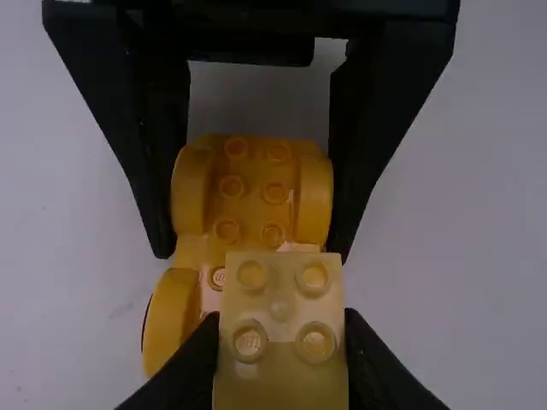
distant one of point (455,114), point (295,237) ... point (455,114)
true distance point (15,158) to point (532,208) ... 23.3 centimetres
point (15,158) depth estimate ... 14.4 centimetres
